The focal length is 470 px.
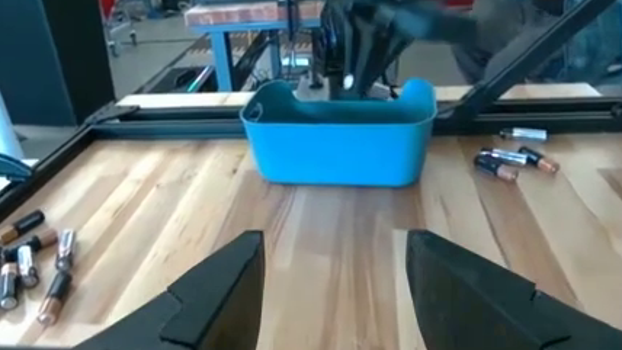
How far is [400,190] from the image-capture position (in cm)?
49.9

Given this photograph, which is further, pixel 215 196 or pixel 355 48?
pixel 215 196

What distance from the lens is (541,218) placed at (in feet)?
1.441

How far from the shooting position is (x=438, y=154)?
562 mm

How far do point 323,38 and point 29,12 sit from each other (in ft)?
9.343

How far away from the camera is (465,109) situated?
0.589 meters

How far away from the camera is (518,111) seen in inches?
24.36

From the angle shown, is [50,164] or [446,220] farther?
[50,164]

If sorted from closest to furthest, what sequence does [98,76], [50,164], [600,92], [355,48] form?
[355,48], [50,164], [600,92], [98,76]

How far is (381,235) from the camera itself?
432mm

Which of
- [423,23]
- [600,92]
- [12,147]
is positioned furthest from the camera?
[12,147]

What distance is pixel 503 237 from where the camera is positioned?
41.9cm

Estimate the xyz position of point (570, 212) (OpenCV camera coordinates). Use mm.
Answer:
(243, 36, 445)

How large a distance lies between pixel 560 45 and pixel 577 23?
1.08 inches

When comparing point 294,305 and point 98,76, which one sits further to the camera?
point 98,76

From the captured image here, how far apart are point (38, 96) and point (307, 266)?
3.202 meters

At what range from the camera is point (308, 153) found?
1.601ft

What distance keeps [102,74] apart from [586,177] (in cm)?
340.1

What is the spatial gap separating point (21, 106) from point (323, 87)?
312.6cm

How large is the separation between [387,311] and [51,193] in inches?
16.20

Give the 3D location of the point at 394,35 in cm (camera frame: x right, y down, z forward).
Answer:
(6.9, -11.5, 38.8)

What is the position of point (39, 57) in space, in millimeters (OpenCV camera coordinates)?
(-1682, -730, 2858)

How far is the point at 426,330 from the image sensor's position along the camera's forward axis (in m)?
0.096
